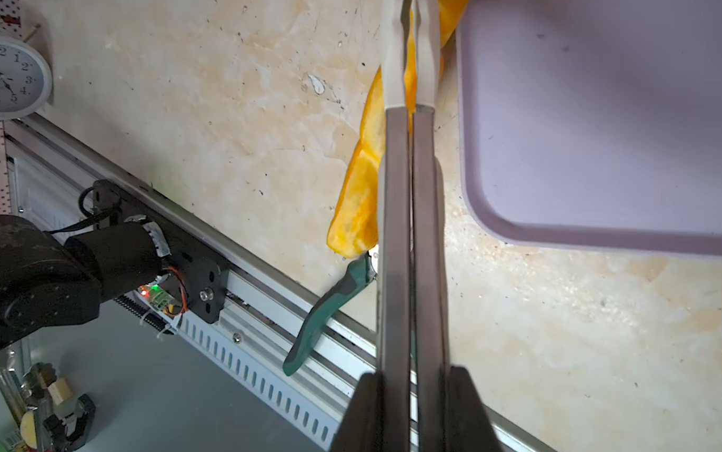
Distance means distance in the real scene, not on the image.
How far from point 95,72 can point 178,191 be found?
152 millimetres

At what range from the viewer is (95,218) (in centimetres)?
39.1

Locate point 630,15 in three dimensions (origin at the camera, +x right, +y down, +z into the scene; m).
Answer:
(0.132, -0.097, 0.150)

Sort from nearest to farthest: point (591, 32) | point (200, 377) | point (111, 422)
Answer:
point (591, 32) → point (200, 377) → point (111, 422)

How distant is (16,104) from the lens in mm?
429

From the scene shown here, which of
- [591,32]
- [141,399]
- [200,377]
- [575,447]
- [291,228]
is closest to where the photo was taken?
[591,32]

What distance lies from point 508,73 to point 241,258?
274 millimetres

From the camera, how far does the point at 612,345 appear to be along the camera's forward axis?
7.80 inches

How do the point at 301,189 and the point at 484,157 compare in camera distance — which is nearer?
the point at 484,157

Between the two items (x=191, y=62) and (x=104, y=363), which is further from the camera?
(x=104, y=363)

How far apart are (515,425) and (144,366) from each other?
44.5cm

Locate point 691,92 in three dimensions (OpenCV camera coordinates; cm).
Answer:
(15.9, -6.0, 14.6)

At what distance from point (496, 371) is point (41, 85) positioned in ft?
1.79

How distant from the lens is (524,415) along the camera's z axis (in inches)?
9.48

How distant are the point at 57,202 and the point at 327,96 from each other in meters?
0.44

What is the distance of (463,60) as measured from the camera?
0.633 feet

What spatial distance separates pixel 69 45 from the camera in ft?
1.33

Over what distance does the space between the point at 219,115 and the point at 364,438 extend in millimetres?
306

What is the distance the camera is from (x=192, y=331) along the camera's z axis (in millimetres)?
415

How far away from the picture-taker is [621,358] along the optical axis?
0.20m

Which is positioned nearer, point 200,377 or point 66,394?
point 200,377

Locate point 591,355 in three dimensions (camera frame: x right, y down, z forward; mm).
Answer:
(142, 74, 206)

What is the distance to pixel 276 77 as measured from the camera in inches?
10.75
